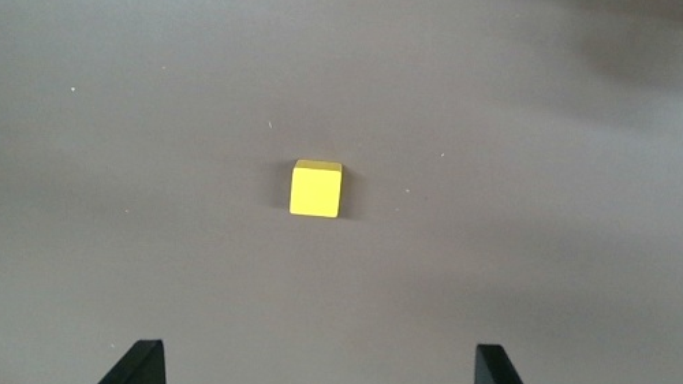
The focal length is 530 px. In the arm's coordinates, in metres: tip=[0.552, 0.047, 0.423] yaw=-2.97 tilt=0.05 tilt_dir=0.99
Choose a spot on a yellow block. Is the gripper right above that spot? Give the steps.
Yellow block: pixel (316, 193)
Where the gripper would land: (359, 160)
Gap right in the picture ≈ -0.042 m
Gap up in the picture ≈ -0.027 m
Picture right, in the arm's axes = (cos(yaw), sin(yaw)) = (cos(-2.97), sin(-2.97)) = (-0.985, -0.171)
Picture up, in the arm's axes = (-sin(yaw), cos(yaw)) = (0.171, -0.985)
Move = gap right × picture right + gap up × picture up = -0.042 × (-0.985, -0.171) + (-0.027) × (0.171, -0.985) = (0.037, 0.034) m
New position = tip + move = (0.552, 0.047) + (0.037, 0.034) = (0.589, 0.081) m
Distance to move = √(0.037² + 0.034²) = 0.050 m
Lined up (within 0.02 m)? 0.050 ≥ 0.02, so no
